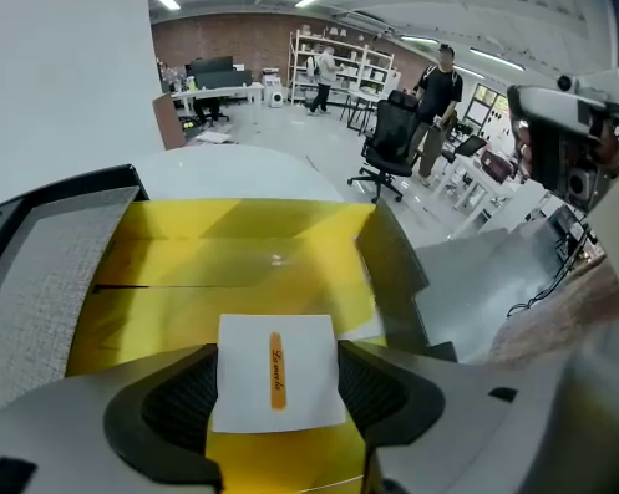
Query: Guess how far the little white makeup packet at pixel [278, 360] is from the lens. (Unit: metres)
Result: It's about 0.088 metres away.
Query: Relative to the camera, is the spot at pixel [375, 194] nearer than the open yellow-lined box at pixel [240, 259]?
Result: No.
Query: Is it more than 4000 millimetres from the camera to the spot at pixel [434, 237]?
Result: No.
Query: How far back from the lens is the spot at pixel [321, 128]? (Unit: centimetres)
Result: 338.2 centimetres.
